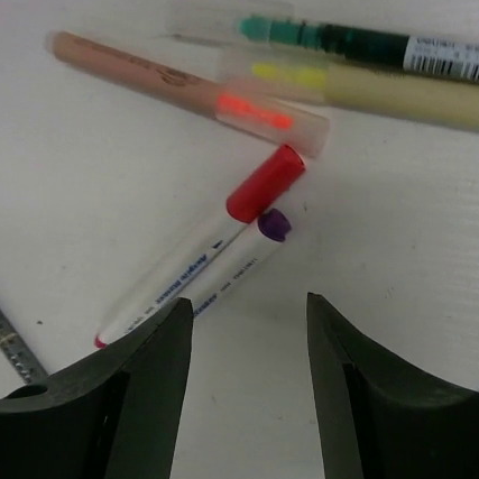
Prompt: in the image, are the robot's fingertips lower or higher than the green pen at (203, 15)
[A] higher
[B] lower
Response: B

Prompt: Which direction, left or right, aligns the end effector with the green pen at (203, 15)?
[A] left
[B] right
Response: A

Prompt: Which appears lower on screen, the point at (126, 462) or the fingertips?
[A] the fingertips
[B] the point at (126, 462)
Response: B

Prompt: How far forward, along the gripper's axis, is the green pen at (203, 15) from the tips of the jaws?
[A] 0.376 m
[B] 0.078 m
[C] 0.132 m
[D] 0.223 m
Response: B

